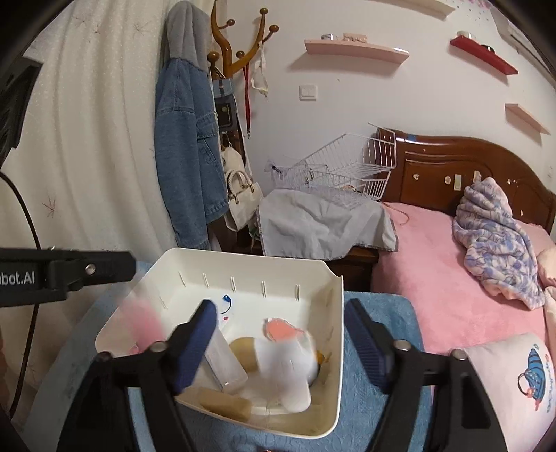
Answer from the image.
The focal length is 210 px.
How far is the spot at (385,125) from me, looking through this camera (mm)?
About 854 mm.
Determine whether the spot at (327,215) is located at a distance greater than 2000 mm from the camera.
No.
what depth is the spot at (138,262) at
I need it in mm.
About 462 mm.
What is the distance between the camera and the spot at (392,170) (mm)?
About 871 mm.
